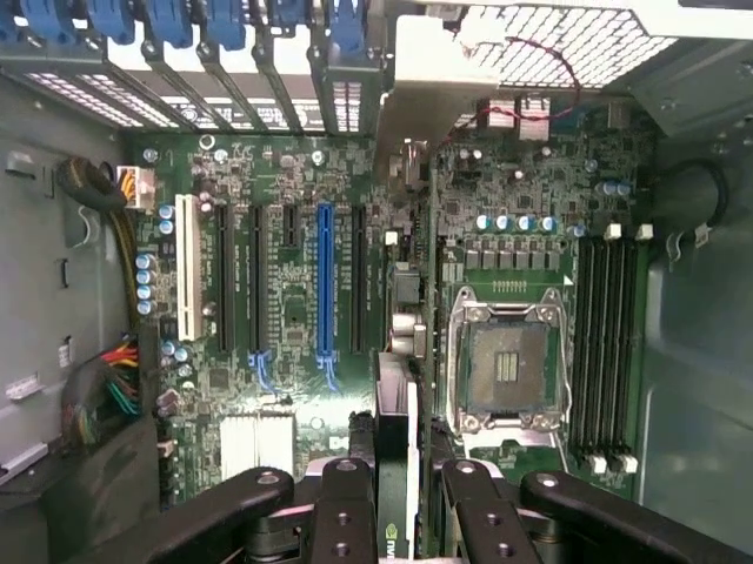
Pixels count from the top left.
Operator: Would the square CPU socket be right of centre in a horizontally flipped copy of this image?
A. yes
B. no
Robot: B
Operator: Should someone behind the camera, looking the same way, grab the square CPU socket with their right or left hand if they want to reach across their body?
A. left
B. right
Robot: A
